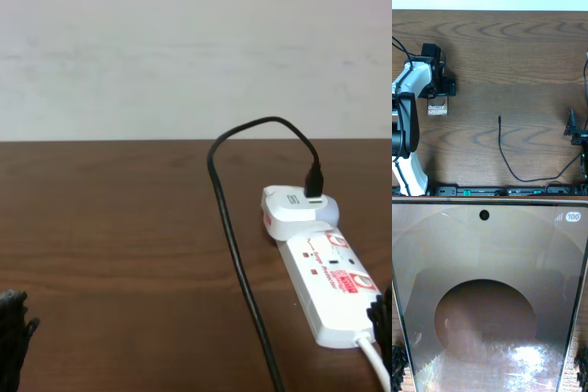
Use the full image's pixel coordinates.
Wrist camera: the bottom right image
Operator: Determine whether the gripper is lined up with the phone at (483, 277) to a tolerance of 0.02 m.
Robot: No.
